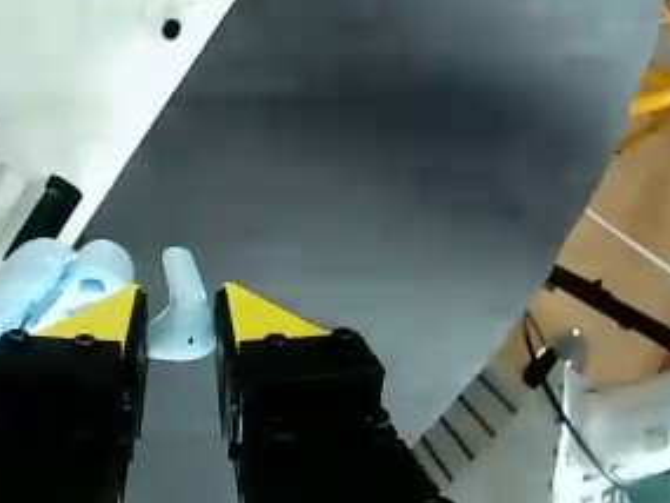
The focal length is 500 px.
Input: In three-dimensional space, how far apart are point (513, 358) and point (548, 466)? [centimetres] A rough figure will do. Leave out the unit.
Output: 109
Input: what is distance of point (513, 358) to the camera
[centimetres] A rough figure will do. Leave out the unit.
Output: 150
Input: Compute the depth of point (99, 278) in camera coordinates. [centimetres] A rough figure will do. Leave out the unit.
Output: 14
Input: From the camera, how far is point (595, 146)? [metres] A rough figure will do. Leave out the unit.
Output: 0.39
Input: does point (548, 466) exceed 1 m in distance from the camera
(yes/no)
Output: no
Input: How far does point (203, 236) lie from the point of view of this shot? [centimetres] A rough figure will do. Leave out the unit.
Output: 30
